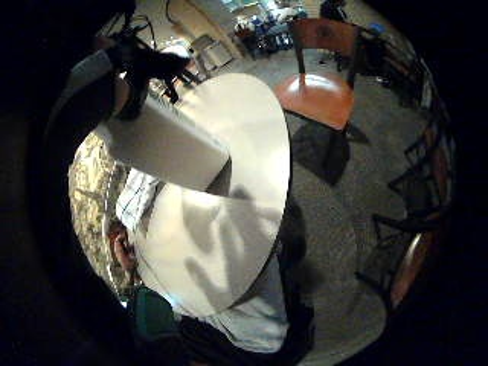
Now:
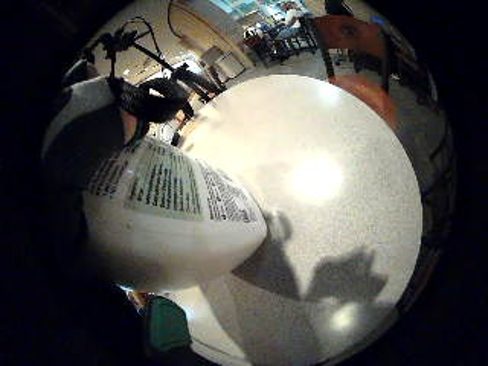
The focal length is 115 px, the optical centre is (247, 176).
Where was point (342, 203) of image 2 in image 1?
[238, 128]
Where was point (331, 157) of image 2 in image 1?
[239, 113]
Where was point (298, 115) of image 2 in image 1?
[233, 97]
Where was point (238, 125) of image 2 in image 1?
[205, 105]
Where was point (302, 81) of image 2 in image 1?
[245, 78]
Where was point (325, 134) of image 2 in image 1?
[241, 104]
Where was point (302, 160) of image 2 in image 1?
[228, 116]
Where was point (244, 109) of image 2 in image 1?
[211, 95]
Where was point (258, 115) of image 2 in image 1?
[217, 98]
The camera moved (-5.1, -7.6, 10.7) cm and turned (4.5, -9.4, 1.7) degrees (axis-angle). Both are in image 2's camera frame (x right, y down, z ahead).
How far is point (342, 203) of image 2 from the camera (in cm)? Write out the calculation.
Match in image 1: (238, 128)
Lens distortion: too large to triangulate
Depth by eye ≈ 6.2 cm
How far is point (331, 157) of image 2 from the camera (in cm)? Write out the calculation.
Match in image 1: (239, 113)
Lens distortion: too large to triangulate
Depth by eye ≈ 7.6 cm
